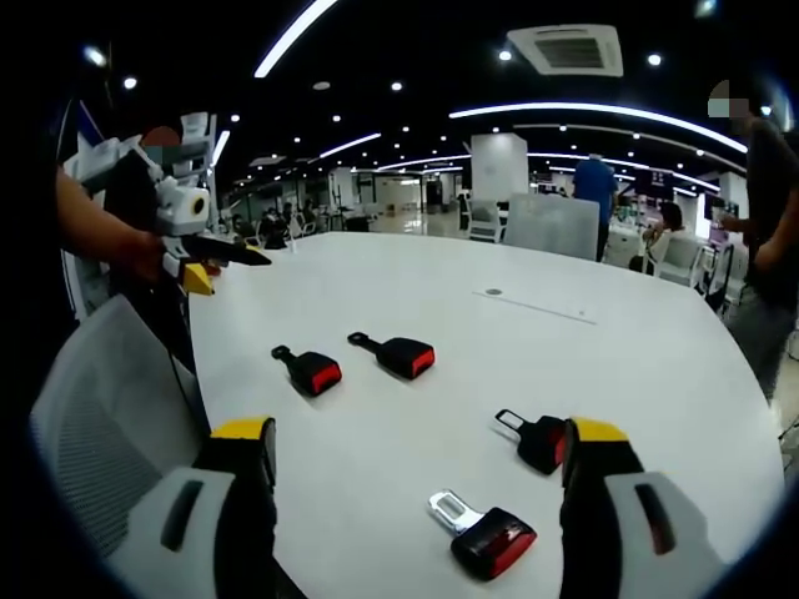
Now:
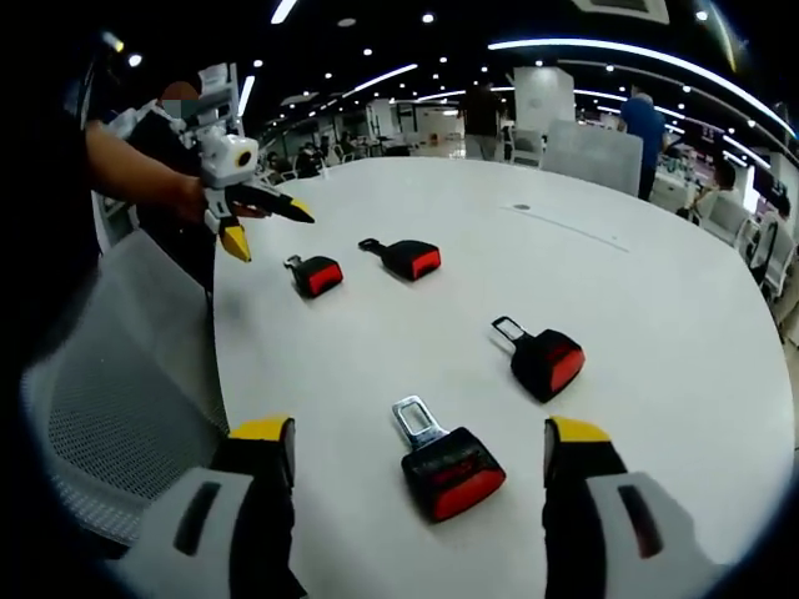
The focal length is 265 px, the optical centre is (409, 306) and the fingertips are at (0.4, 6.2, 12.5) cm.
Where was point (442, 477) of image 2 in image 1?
[491, 549]
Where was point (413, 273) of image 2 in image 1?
[412, 373]
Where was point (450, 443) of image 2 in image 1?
[489, 522]
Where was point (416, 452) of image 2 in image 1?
[462, 535]
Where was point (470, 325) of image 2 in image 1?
[474, 419]
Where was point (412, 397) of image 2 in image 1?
[444, 491]
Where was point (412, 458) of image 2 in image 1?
[462, 540]
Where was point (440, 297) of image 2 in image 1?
[440, 394]
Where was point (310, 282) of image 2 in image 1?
[312, 382]
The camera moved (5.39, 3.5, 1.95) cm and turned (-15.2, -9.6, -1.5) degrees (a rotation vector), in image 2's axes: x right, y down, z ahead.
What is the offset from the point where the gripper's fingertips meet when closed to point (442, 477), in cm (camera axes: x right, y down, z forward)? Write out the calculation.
Match in image 1: (491, 549)
Lens distortion: too large to triangulate
Depth by eye ≈ 11.7 cm
Right of the camera ≈ 1.7 cm
Down from the camera ≈ 8.9 cm
From the fingertips = (right, down, depth) - fingertips = (1.7, 8.9, 11.7) - (0.4, 6.2, 12.5) = (1.3, 2.7, -0.8) cm
Would closing now pinch that exact spot? no
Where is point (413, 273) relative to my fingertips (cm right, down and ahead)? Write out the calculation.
Match in image 1: (412, 373)
Lens distortion: small
With the camera's turn undone = (412, 373) rotated by (15.2, 9.6, 1.5) degrees = (456, 302)
Parallax in x = 456 - 413 = 43 px
Pixels from centre = 456 - 409 = 47 px
Depth = (focal length × move right - pixels from centre × move ahead) / parallax = (265 × 5.39 - 47 × 1.95) / 43 = (1428.35 - 91.65) / 43 = 1336.7 / 43 = 31.1 cm
Right of the camera = (x - centre x) × depth / focal length = (413 - 409) × 31.1 / 265 = 0.5 cm
Down from the camera = (y - centre y) × depth / focal length = (273 - 306) × 31.1 / 265 = -3.9 cm
From the fingertips = (right, down, depth) - fingertips = (0.5, -3.9, 31.1) - (0.4, 6.2, 12.5) = (0.1, -10.1, 18.6) cm
Would closing now pinch that exact spot? no
